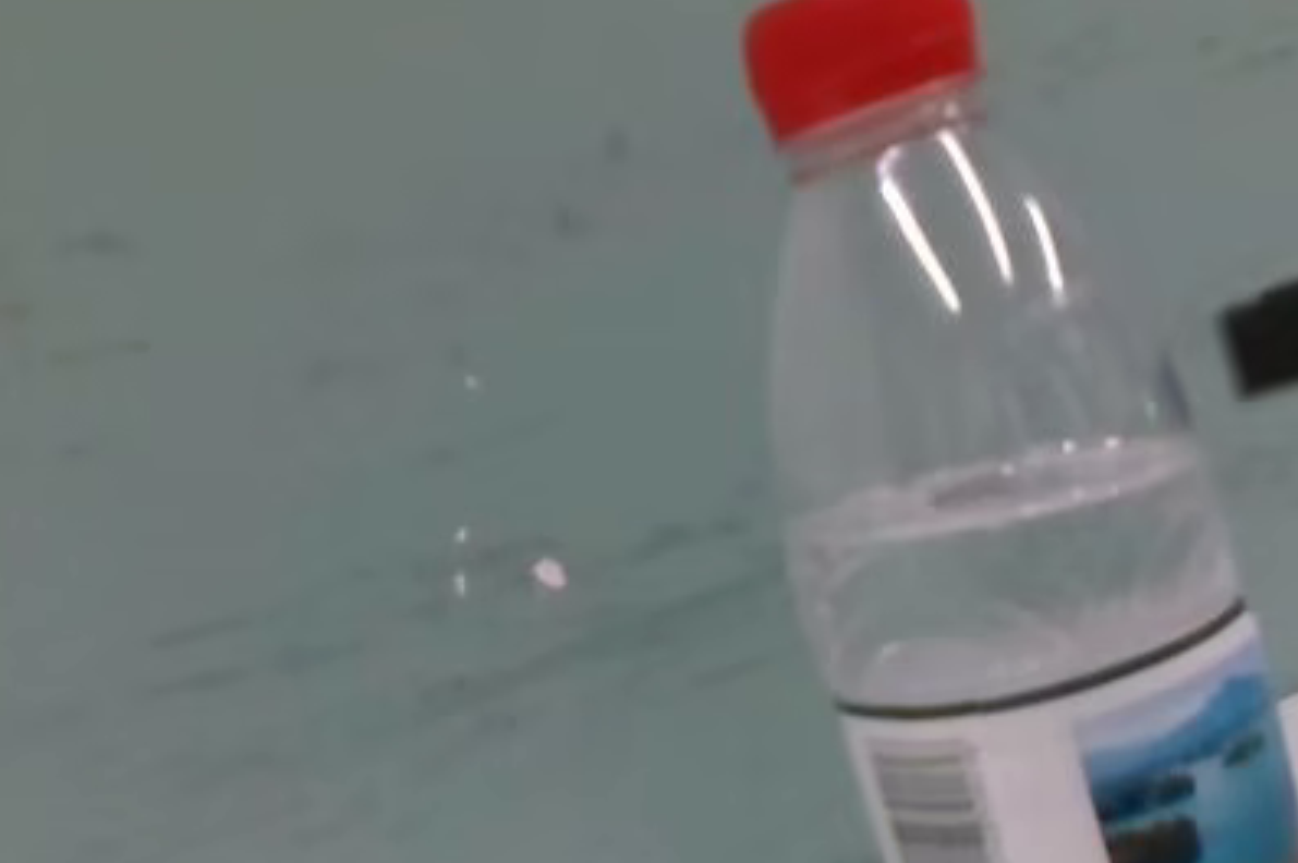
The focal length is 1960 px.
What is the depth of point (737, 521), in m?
0.59
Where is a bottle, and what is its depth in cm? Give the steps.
Location: (1005, 531)
Endpoints: (825, 674), (1228, 548)
Apparent span = √((1228 − 825)² + (674 − 548)²) = 422 px
Real span ≈ 6.1 cm
Depth = focal length × real span ÷ apparent span = 1960 × 6.1 ÷ 422 = 28.3 cm
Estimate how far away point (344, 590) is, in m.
0.54
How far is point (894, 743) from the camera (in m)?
0.29
